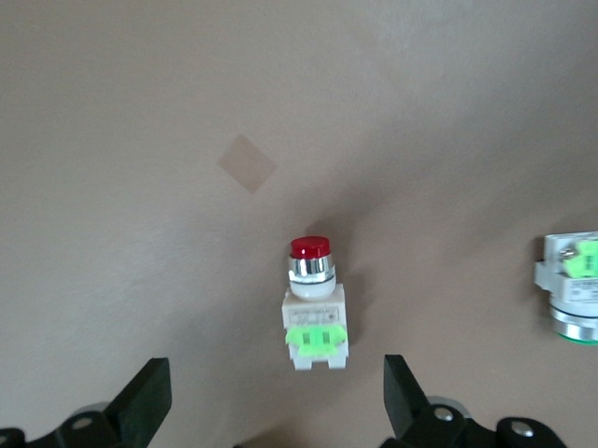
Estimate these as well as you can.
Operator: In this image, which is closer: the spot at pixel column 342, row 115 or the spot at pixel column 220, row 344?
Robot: spot at pixel column 342, row 115
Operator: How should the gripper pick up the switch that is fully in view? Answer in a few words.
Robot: Grip the white body from both sides.
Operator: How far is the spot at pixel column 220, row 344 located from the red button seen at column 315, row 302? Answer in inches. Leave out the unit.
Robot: 3.2
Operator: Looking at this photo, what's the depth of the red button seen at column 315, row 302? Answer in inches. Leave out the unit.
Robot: 8.3
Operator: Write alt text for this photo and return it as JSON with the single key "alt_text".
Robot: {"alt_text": "Wrist-camera view of a red-capped push-button switch on a beige surface, with a second switch partly visible at the right and black gripper fingers below."}
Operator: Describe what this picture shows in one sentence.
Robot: Two push-button switches with white bodies and bright green parts lie on a plain beige surface, one with a red cap near the middle and one partly cut off at the right edge, with black gripper fingers at the bottom.
